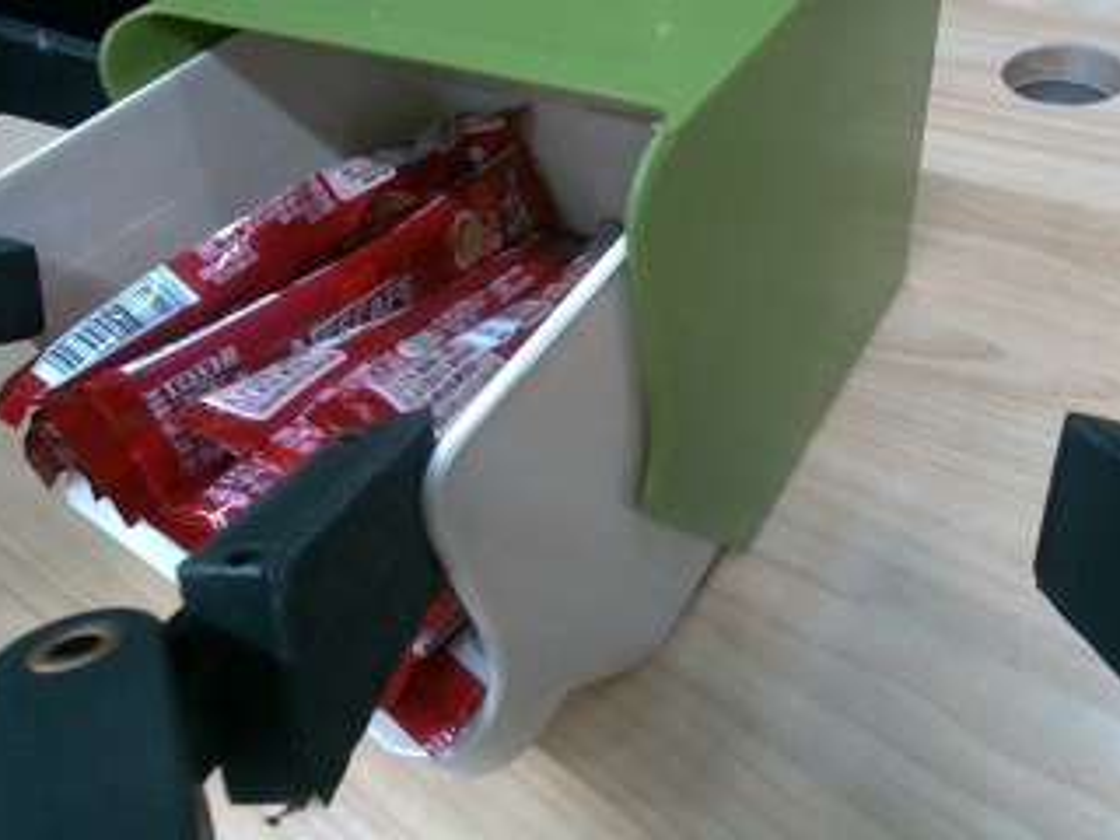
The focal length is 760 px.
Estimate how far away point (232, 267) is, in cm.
17.1
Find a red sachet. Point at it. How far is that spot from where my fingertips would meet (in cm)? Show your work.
Where the fingertips would meet: pixel (723, 463), depth ≈ 11.2 cm
Red sachet: pixel (323, 218), depth ≈ 18.4 cm
Ahead = object depth - fingertip depth = 18.4 - 11.2 = 7.2 cm
Right of the fingertips ≈ -9.1 cm
Down from the fingertips ≈ -5.5 cm
Straight-line distance = √(ahead² + right² + down²) = √(7.2² + (-9.1)² + (-5.5)²) = 12.8 cm
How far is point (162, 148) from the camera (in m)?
0.170
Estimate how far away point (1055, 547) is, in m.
0.095
